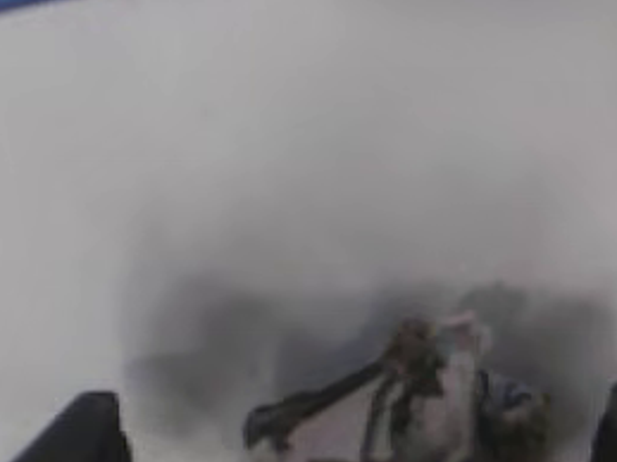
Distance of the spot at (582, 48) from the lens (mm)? Estimated at 104 millimetres.
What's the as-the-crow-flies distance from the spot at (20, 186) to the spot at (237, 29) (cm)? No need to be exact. Close to 3 centimetres.
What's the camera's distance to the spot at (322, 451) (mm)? Roughly 114 millimetres from the viewpoint.
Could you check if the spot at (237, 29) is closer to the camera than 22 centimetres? yes
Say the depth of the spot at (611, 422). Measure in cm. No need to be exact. It's about 11 centimetres away.
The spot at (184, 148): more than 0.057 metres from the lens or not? yes
